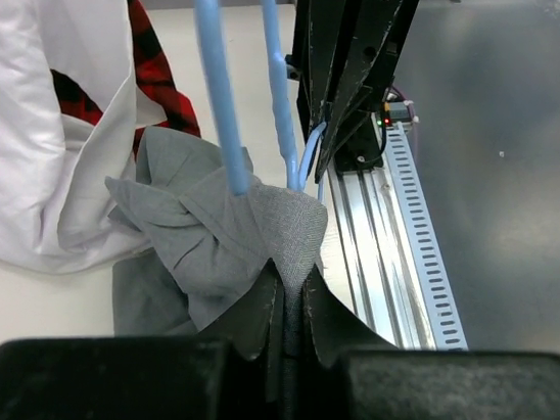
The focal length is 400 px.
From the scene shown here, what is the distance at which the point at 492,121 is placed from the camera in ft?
2.061

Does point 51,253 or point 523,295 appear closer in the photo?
point 51,253

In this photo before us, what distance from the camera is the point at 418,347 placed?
0.110ft

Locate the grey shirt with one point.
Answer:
(264, 232)

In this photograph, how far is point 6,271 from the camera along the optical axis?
1.633 feet

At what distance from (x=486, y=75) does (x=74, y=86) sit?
0.649 m

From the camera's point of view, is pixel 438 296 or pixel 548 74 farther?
pixel 548 74

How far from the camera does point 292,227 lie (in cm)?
12.1

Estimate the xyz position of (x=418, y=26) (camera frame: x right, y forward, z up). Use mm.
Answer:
(249, 713, 330)

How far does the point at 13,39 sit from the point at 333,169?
1.311 feet

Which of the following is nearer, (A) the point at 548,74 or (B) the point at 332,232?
(B) the point at 332,232

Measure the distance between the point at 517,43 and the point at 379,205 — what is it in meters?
0.438

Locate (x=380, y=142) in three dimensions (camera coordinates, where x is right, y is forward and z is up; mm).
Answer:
(151, 599, 101)

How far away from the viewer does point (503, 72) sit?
26.59 inches

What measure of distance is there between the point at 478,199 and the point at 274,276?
530mm

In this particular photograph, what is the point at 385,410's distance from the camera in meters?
0.030

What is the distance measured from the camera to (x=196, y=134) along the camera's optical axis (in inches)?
22.83

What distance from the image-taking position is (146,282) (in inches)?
18.93
